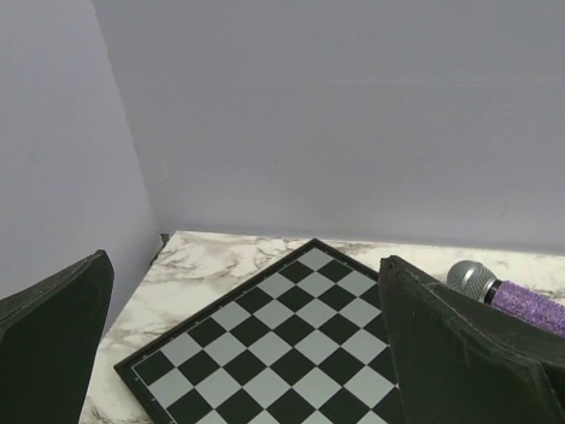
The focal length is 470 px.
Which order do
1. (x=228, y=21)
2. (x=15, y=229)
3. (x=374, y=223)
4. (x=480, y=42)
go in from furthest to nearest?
(x=374, y=223), (x=228, y=21), (x=480, y=42), (x=15, y=229)

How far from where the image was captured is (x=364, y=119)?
60.1cm

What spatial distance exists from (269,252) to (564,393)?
2.100ft

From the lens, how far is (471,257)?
0.651 meters

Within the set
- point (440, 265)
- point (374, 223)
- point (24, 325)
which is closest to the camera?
point (24, 325)

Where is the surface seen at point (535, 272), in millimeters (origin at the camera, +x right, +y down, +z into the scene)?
(324, 78, 615)

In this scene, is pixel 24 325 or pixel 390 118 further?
pixel 390 118

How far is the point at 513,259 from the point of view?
2.101 ft

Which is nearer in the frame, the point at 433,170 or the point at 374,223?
the point at 433,170

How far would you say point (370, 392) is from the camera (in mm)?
463

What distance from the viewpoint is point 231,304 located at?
58.4 centimetres

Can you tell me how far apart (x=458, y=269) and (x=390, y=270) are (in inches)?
18.49

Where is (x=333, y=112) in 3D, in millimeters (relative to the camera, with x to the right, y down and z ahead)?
(64, -127, 604)

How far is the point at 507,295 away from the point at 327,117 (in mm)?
299

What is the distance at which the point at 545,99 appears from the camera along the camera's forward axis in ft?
1.772

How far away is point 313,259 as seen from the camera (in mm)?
645

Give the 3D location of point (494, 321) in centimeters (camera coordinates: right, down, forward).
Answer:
(4.1, 2.1, 9.4)

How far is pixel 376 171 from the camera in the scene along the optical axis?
25.07 inches

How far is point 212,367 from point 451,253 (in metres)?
0.363

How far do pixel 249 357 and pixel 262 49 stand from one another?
0.363 metres

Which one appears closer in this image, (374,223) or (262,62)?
(262,62)

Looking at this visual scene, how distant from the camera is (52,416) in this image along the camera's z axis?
0.108m

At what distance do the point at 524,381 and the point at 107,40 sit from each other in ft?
2.151
